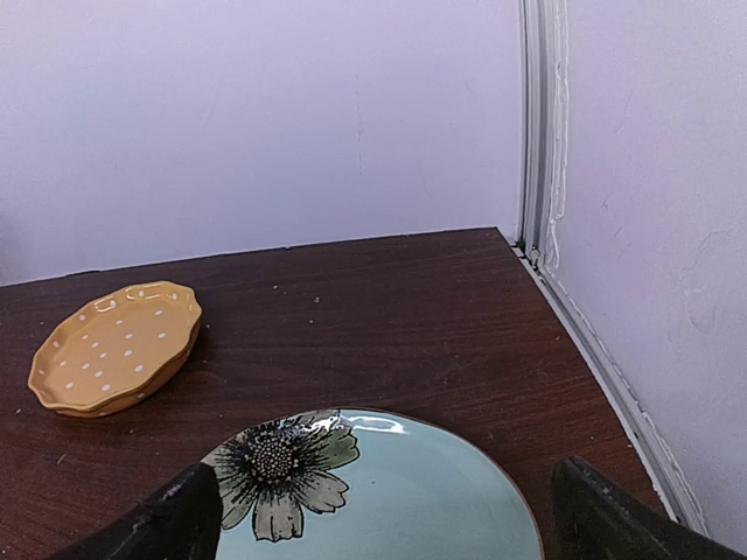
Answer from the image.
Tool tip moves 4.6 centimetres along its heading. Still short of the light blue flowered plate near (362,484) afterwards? Yes
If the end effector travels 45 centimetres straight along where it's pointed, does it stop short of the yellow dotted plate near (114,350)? No
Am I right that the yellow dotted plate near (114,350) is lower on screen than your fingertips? No
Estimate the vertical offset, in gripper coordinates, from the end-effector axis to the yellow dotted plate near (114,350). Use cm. 10.5 down
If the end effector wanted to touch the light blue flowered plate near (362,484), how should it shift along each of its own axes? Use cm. 1.1 to the left, 9.9 down and 7.6 forward
